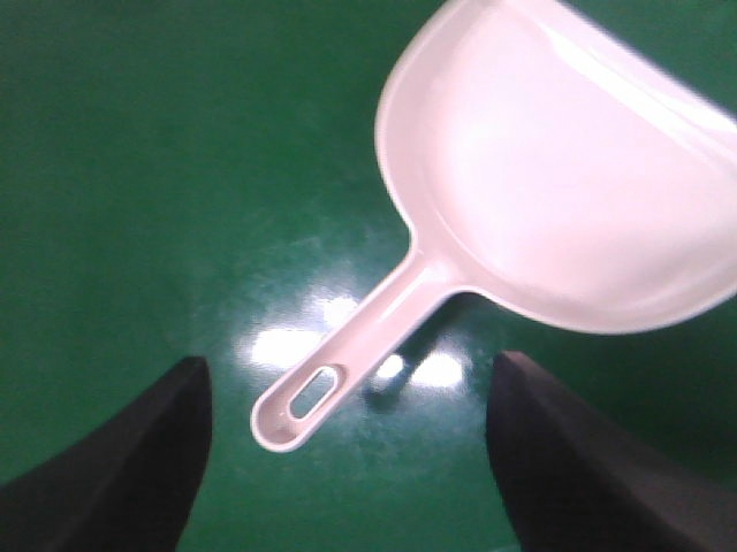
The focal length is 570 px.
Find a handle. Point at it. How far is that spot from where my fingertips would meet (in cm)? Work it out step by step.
Where the fingertips would meet: at (354, 392), depth ~ 12.0 cm
Handle: at (420, 282), depth ~ 28.5 cm
Forward = object depth - fingertip depth = 28.5 - 12.0 = 16.5 cm
Right of the fingertips ~ 3.4 cm
Down from the fingertips ~ -1.4 cm
Straight-line distance = sqrt(forward**2 + right**2 + down**2) = sqrt(16.5**2 + 3.4**2 + (-1.4)**2) = 16.9 cm
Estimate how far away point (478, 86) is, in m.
0.367
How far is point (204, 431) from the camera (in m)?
0.108
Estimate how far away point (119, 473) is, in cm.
7.4
